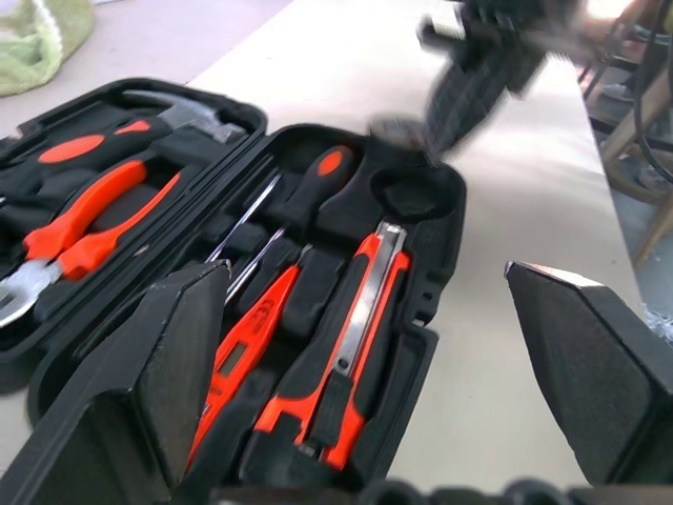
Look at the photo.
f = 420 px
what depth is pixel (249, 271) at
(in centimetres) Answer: Around 21.1 cm.
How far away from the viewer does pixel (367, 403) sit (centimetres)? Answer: Around 17.0 cm.
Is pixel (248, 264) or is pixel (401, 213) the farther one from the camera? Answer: Pixel (401, 213).
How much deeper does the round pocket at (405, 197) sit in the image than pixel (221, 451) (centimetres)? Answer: Around 11.7 cm.
